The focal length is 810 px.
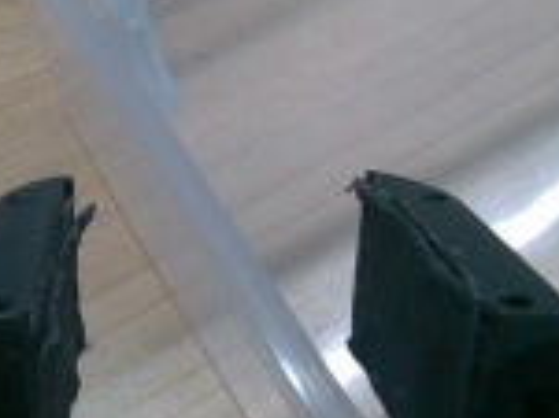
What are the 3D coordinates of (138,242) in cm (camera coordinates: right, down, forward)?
(-3.8, 0.9, 21.2)

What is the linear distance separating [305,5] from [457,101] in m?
0.054

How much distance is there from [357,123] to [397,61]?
2.5 cm

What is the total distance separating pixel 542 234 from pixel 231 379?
88 mm

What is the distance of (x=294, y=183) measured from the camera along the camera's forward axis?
0.223 metres

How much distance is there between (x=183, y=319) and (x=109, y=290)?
2.1cm

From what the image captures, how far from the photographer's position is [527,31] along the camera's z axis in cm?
25.0

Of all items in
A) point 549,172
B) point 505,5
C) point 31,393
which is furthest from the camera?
point 505,5

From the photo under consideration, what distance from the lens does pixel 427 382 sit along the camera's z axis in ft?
0.293

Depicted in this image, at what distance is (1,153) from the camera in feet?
0.731

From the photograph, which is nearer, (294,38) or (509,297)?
(509,297)

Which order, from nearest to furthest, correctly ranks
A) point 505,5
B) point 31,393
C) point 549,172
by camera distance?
point 31,393 → point 549,172 → point 505,5

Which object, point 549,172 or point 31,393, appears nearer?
point 31,393

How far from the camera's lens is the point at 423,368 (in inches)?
3.57

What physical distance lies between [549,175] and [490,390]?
0.516ft

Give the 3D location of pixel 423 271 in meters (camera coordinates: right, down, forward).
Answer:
(0.015, 0.007, 0.091)

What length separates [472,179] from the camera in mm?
226

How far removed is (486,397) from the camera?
0.266ft

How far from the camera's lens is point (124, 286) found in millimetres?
206

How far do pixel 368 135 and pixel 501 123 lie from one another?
0.036m

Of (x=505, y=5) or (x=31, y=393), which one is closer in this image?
(x=31, y=393)

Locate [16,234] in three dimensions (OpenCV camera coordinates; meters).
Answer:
(-0.030, 0.003, 0.087)

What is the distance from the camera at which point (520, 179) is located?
0.744 ft
